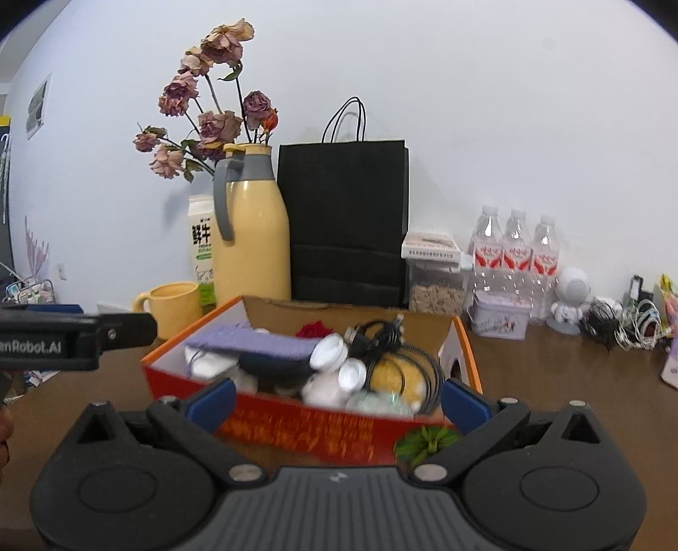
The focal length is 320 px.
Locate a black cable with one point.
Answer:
[382,335]

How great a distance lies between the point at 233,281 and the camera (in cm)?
49.1

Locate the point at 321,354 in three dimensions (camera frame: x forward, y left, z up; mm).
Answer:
(316, 17, -50)

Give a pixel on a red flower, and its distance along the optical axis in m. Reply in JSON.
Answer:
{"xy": [314, 329], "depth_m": 0.446}

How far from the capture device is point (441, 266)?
1.637 feet

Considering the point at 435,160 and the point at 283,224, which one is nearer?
the point at 283,224

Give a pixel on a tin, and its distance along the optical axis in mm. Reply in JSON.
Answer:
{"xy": [500, 320], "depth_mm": 504}

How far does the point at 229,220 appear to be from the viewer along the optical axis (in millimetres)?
456

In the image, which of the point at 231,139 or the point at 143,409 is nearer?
the point at 143,409

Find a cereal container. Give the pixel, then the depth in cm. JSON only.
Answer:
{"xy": [437, 280], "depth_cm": 52.8}

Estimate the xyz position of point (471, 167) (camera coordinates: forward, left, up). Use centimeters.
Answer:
(55.7, -27.0, 28.1)

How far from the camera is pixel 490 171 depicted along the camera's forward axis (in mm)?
548

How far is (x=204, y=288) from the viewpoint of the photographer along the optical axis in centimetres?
62.4

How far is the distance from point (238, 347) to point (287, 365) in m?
0.054

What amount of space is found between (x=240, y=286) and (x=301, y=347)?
0.219 meters

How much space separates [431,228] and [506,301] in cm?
22.0

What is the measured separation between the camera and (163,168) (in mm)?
502

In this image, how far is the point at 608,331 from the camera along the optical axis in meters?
0.475

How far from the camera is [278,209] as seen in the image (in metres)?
0.491

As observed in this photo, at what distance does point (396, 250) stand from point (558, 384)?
34.9 cm
